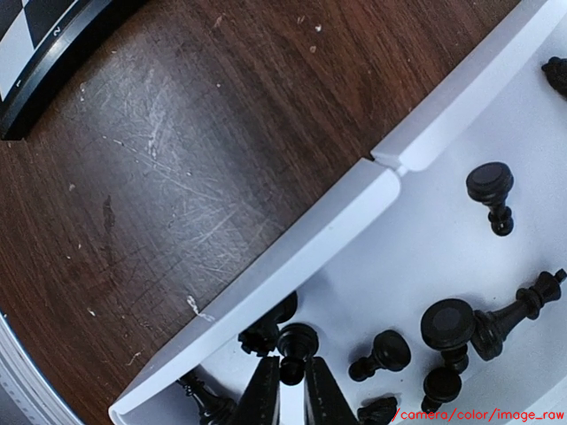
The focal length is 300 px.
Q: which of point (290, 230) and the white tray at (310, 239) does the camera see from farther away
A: Point (290, 230)
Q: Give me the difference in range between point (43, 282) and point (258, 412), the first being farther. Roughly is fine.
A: Around 67 mm
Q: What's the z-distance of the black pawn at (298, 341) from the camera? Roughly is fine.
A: Around 100 mm
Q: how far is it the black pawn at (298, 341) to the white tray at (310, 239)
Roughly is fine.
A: Around 58 mm
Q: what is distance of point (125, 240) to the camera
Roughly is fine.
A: Around 112 mm
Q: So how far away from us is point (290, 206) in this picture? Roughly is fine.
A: Around 99 mm
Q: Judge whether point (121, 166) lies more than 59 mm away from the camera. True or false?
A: True
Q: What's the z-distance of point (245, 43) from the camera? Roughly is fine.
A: Around 89 mm
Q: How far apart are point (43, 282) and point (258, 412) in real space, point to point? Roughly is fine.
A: Around 148 mm
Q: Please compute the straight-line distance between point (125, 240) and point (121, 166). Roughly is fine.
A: Around 30 mm
